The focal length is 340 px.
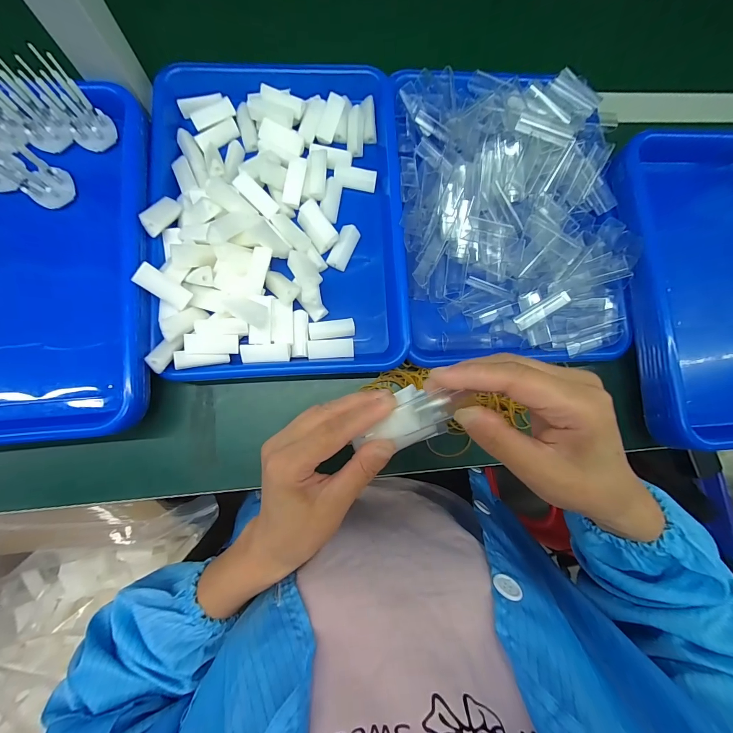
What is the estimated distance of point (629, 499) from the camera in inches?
7.46

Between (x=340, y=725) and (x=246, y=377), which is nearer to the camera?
(x=340, y=725)

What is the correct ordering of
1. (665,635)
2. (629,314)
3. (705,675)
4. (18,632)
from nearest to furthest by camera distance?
(705,675) → (665,635) → (629,314) → (18,632)

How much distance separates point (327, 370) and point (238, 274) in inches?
4.82

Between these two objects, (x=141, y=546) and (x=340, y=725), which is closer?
(x=340, y=725)

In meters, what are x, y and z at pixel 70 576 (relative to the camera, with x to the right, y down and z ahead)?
(-0.416, 0.295, 0.472)

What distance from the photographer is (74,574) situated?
1.550 feet

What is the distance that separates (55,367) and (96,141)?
22.4 centimetres

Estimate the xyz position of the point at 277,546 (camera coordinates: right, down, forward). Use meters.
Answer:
(-0.058, 0.119, 0.222)

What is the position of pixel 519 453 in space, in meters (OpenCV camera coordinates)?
(0.085, 0.048, 0.187)

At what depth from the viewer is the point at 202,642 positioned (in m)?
0.247

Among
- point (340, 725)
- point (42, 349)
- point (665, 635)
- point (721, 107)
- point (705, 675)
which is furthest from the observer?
point (721, 107)

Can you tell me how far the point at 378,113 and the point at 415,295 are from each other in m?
0.206

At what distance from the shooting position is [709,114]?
72.5 centimetres

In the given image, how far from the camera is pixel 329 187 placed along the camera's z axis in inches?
14.04

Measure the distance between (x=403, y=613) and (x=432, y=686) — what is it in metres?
0.040

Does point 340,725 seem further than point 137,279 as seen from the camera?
No

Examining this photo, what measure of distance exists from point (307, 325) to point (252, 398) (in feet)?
0.307

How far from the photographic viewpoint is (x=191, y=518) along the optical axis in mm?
432

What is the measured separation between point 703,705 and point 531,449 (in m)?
0.196

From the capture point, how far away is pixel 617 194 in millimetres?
363

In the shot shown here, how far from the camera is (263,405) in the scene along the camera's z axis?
345 millimetres

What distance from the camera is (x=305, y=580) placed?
0.809 feet
